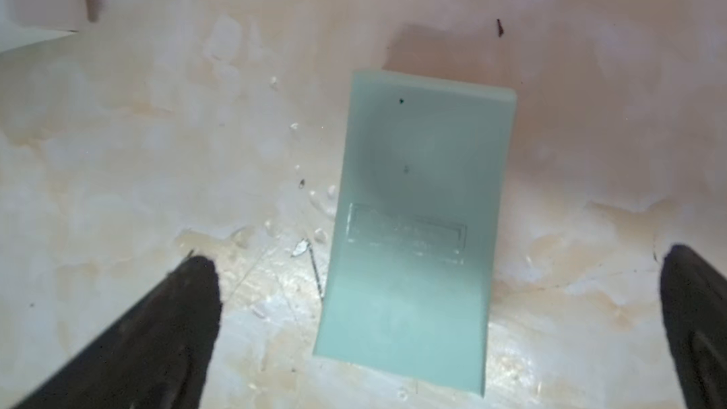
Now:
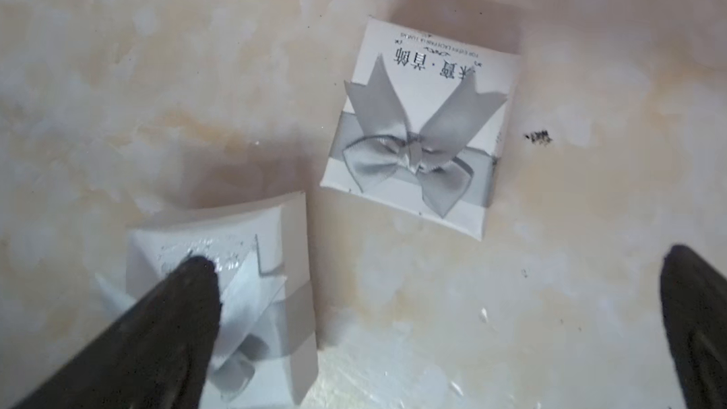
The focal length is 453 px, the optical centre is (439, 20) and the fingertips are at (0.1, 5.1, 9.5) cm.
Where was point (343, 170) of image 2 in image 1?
out of view
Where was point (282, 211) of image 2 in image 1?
out of view
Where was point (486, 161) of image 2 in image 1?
out of view
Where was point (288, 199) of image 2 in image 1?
out of view
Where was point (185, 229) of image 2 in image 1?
out of view
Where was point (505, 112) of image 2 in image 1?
out of view
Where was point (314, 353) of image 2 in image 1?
[82, 14]
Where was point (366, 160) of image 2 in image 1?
out of view
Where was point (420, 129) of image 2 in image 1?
out of view
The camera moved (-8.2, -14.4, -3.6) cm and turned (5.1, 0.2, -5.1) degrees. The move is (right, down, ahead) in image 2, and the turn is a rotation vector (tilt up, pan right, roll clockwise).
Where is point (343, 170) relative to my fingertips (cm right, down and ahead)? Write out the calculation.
In image 1: out of view, so can't triangulate
Depth by eye ≈ 19.7 cm
Right of the camera ≈ -4.2 cm
Down from the camera ≈ 6.1 cm
From the fingertips = (right, down, depth) - fingertips = (-4.2, 6.1, 19.7) - (0.1, 5.1, 9.5) = (-4.3, 1.0, 10.2) cm
Between the fingers? no
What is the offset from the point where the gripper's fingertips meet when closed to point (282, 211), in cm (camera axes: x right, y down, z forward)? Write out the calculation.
In image 1: out of view, so can't triangulate
Depth by eye ≈ 19.8 cm
Right of the camera ≈ -6.9 cm
Down from the camera ≈ 7.8 cm
From the fingertips = (right, down, depth) - fingertips = (-6.9, 7.8, 19.8) - (0.1, 5.1, 9.5) = (-7.0, 2.7, 10.3) cm
Between the fingers? no
